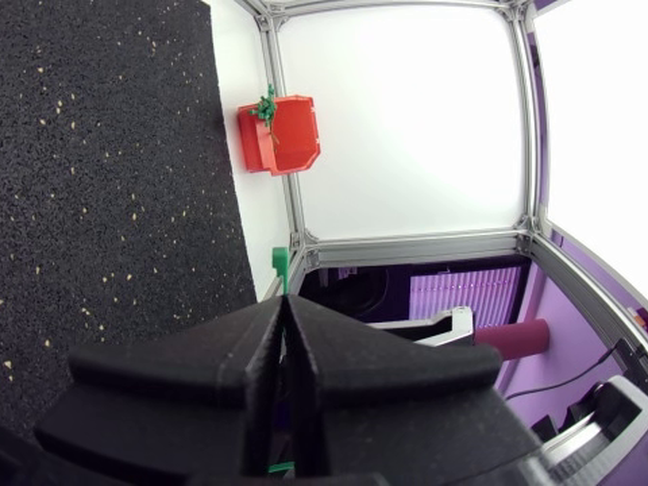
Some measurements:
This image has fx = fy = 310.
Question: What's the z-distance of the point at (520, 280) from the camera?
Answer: About 2.56 metres.

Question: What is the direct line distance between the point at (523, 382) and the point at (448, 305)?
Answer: Just about 1.24 metres.

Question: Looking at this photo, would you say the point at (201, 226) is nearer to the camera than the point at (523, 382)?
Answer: Yes.

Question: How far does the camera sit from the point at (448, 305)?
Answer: I'd say 2.83 metres.

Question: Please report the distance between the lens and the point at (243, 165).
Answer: About 0.57 metres.

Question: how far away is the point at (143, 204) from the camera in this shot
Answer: About 0.27 metres.

